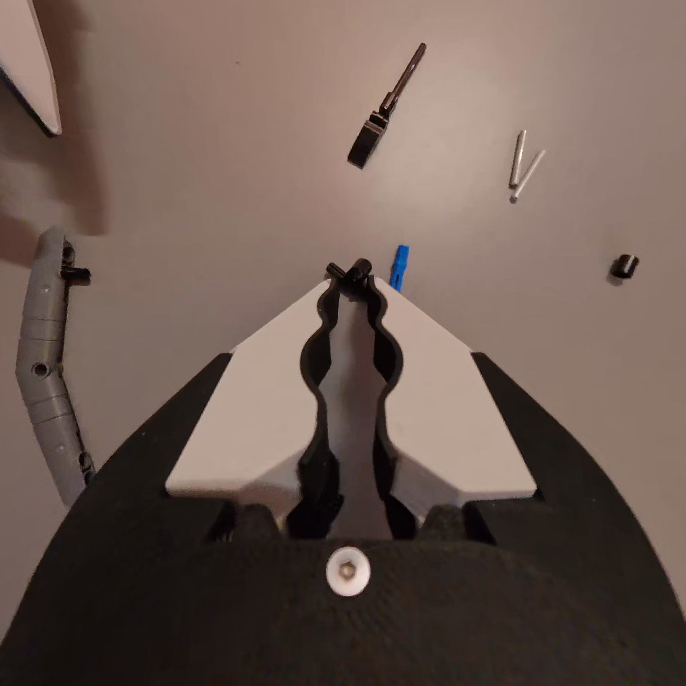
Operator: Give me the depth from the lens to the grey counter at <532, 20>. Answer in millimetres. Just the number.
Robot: 149
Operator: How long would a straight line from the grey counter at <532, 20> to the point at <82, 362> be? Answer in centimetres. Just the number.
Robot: 24.5
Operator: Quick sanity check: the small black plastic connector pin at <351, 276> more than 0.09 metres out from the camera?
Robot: Yes.
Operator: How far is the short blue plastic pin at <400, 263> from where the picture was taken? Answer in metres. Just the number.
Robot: 0.150
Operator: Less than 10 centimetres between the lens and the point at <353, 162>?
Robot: No.
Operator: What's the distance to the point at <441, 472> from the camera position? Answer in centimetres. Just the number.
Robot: 6.8
